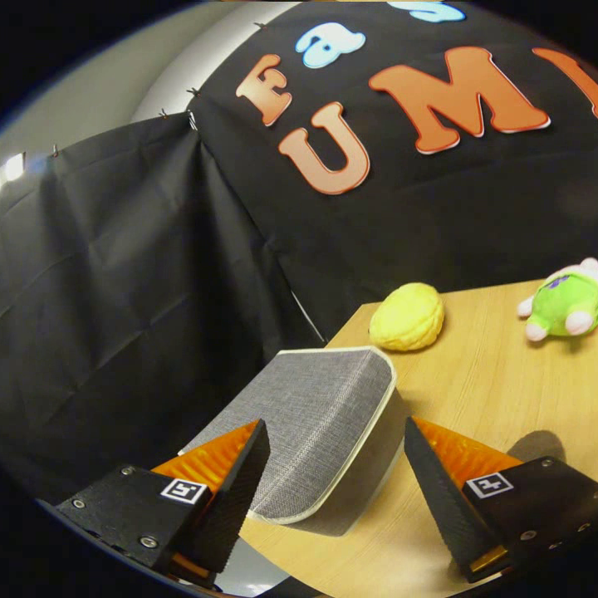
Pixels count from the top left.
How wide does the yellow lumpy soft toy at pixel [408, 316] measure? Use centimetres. Width-wise, the yellow lumpy soft toy at pixel [408, 316] comes in at 15.5 cm.
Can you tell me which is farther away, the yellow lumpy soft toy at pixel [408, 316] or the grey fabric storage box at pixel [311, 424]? Between the grey fabric storage box at pixel [311, 424] and the yellow lumpy soft toy at pixel [408, 316], the one that lies farther from the camera is the yellow lumpy soft toy.
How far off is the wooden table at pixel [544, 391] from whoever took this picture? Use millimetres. The wooden table at pixel [544, 391] sits 297 mm from the camera.
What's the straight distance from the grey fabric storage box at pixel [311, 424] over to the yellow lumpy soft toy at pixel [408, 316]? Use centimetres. From the grey fabric storage box at pixel [311, 424] to the yellow lumpy soft toy at pixel [408, 316] it is 32.9 cm.
